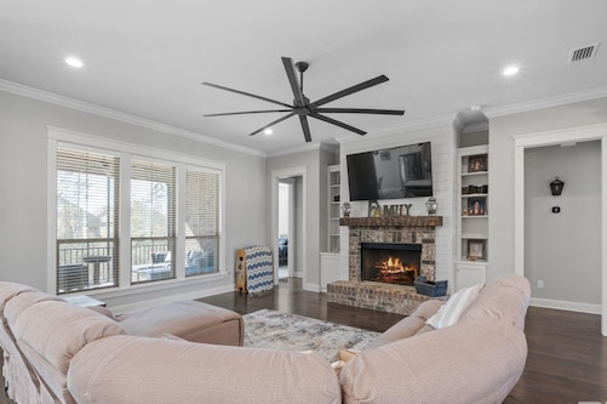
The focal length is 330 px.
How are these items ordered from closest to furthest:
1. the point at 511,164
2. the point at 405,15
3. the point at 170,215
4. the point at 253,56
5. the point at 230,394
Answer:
1. the point at 230,394
2. the point at 405,15
3. the point at 253,56
4. the point at 511,164
5. the point at 170,215

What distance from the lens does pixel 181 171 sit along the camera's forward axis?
5.51m

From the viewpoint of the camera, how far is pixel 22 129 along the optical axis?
12.9ft

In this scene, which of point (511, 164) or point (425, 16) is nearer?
point (425, 16)

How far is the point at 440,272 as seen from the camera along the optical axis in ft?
15.6

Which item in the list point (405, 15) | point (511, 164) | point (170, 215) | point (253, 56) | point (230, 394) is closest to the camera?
point (230, 394)

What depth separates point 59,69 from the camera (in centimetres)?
348

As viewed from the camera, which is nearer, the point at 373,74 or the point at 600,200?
the point at 373,74

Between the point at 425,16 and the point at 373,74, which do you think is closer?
the point at 425,16

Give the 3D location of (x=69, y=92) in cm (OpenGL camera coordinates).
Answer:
(-277, 128, -409)

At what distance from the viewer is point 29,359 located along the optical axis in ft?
5.25

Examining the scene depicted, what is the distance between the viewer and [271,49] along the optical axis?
3018 mm

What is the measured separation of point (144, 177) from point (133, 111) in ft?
3.21

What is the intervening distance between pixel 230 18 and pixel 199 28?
1.02ft

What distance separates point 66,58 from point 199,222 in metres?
3.10

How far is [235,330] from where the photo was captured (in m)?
2.73

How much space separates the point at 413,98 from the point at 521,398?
3.29 metres

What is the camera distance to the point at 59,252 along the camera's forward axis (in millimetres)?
4164

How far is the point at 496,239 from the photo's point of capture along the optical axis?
4.33m

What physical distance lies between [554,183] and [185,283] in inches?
230

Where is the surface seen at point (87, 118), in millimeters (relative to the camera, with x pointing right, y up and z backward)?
(-2838, 1085, -4503)

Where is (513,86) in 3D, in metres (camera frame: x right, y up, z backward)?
(2.37, 1.29, -3.76)

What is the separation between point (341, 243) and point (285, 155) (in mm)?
2186
